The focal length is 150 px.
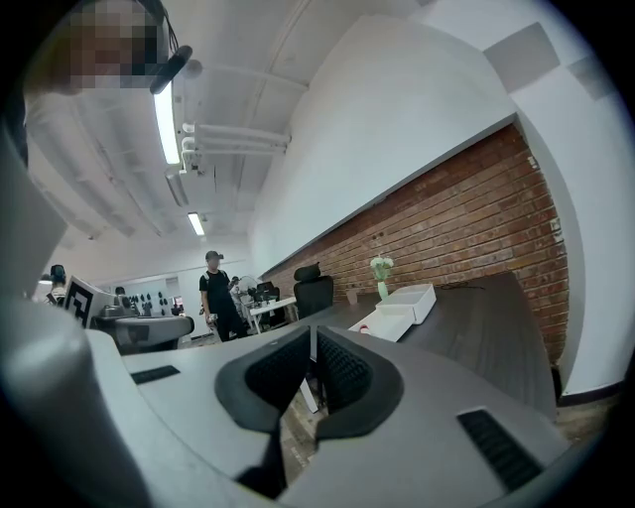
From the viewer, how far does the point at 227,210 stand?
3611 mm

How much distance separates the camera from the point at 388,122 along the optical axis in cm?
71.8

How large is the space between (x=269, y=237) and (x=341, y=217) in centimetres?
212.4

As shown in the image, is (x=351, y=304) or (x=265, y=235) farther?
(x=265, y=235)

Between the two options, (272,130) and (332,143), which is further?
(272,130)

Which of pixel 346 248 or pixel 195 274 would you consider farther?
pixel 195 274

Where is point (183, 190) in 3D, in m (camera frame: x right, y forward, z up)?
(-2.143, 1.825, 0.990)

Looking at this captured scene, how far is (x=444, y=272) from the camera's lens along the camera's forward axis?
2.439 feet

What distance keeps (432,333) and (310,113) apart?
209.2cm

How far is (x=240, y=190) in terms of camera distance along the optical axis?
292.7cm

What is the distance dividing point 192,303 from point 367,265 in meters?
5.024

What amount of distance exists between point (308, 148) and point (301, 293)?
1607mm

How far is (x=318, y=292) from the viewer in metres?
1.457

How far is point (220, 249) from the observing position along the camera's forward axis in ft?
14.739

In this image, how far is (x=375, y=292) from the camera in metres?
1.215

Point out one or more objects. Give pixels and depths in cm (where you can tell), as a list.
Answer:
- green vase (384, 292): 92.8 cm
- box (401, 303)

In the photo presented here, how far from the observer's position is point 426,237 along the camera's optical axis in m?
0.820

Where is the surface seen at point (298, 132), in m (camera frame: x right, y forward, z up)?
(-0.230, 1.566, 1.484)
